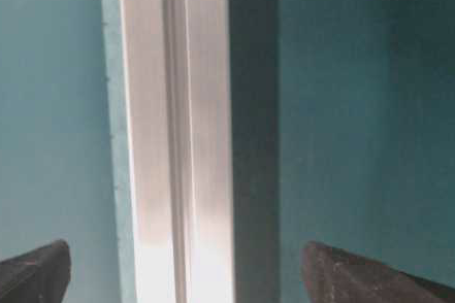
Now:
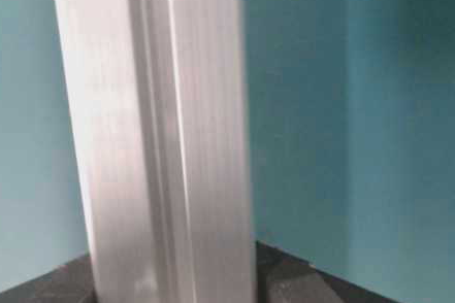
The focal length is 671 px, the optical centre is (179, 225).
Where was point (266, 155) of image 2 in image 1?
[296, 177]
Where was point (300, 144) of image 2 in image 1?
[329, 168]
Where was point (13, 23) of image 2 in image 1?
[58, 41]
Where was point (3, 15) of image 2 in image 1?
[49, 33]
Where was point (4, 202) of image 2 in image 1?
[37, 215]
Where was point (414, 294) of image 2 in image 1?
out of view
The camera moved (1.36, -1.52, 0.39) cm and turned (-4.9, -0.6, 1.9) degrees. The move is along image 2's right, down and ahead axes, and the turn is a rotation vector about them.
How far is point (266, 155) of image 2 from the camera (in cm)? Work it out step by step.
In image 1: (296, 177)
Lens distortion: small
Without the rotation = (296, 177) rotated by (4.9, 0.6, -1.9) degrees = (302, 115)
Disparity in y = 115 - 155 = -40 px
Pixels from centre = 115 - 225 = -110 px
Depth = (focal length × move down - pixels from centre × move ahead) / disparity = (671 × (-1.52) - (-110) × 0.39) / (-40) = (-1019.92 - (-42.9)) / (-40) = -977.02 / (-40) = 24.4 cm
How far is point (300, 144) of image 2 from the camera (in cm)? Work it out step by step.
In image 1: (329, 168)
Lens distortion: small
Without the rotation = (329, 168) rotated by (4.9, 0.6, -1.9) degrees = (335, 104)
Disparity in y = 104 - 144 = -40 px
Pixels from centre = 104 - 225 = -121 px
Depth = (focal length × move down - pixels from centre × move ahead) / disparity = (671 × (-1.52) - (-121) × 0.39) / (-40) = (-1019.92 - (-47.19)) / (-40) = -972.73 / (-40) = 24.3 cm
